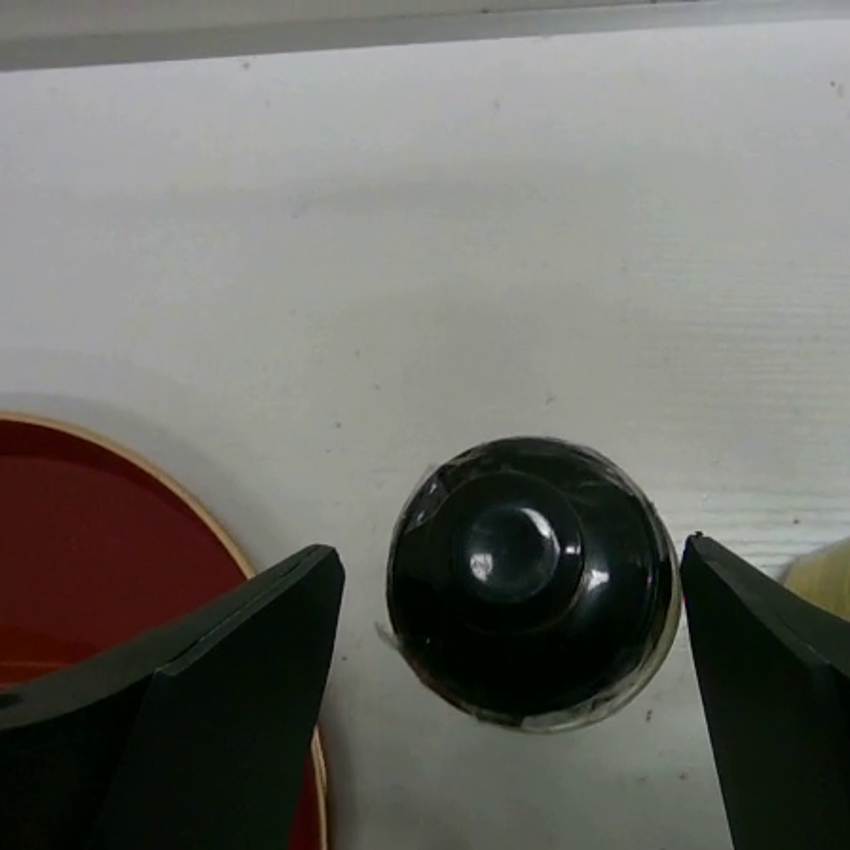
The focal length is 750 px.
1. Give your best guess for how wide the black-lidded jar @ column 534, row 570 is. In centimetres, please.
5.5cm
